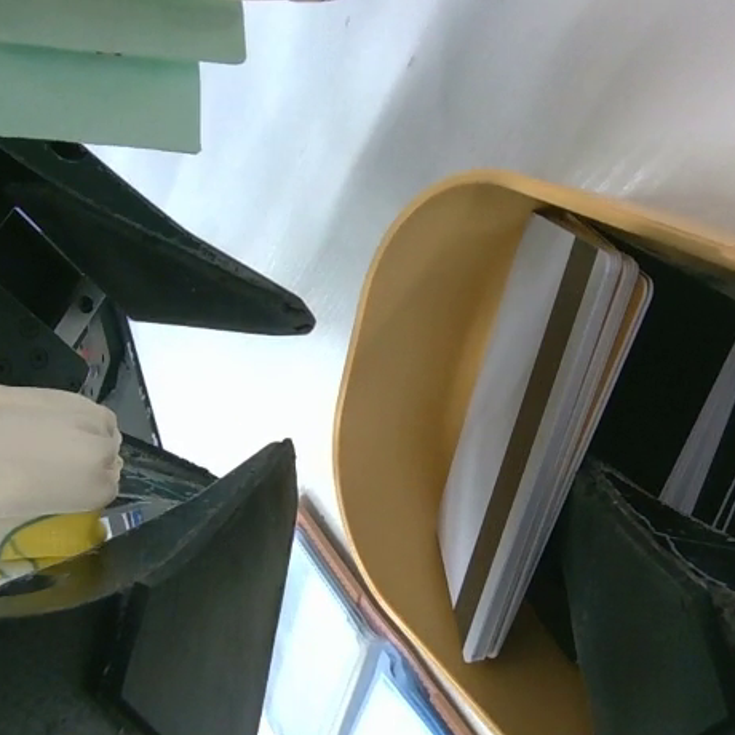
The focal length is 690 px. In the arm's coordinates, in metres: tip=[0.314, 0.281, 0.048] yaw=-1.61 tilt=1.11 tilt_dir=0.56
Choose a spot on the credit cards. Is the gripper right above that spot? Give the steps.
Credit cards: at (539, 422)
Spot straight below the gripper: (462, 448)
Gap right in the image ~ 0.031 m
Gap up in the image ~ 0.010 m
Image right, in the arm's axes = (cos(yaw), sin(yaw)) = (cos(-1.61), sin(-1.61)) = (-0.039, -0.999)
Image up, in the arm's axes = (-sin(yaw), cos(yaw)) = (0.999, -0.039)
Move = gap right * image right + gap up * image up = 0.031 * (-0.039, -0.999) + 0.010 * (0.999, -0.039) = (0.009, -0.031) m
New position = tip + move = (0.314, 0.281) + (0.009, -0.031) = (0.323, 0.250) m
Distance to move = sqrt(0.009**2 + (-0.031)**2) = 0.032 m
Lined up (within 0.02 m)? 0.032 >= 0.02, so no
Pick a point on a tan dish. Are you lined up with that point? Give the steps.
Tan dish: at (371, 358)
Spot straight below the gripper: (462, 448)
Gap right in the image ~ -0.025 m
Gap up in the image ~ 0.020 m
Image right, in the arm's axes = (cos(yaw), sin(yaw)) = (cos(-1.61), sin(-1.61)) = (-0.039, -0.999)
Image up, in the arm's axes = (-sin(yaw), cos(yaw)) = (0.999, -0.039)
Move = gap right * image right + gap up * image up = -0.025 * (-0.039, -0.999) + 0.020 * (0.999, -0.039) = (0.021, 0.024) m
New position = tip + move = (0.314, 0.281) + (0.021, 0.024) = (0.335, 0.305) m
Distance to move = sqrt(0.021**2 + 0.024**2) = 0.032 m
Lined up (within 0.02 m)? 0.032 >= 0.02, so no
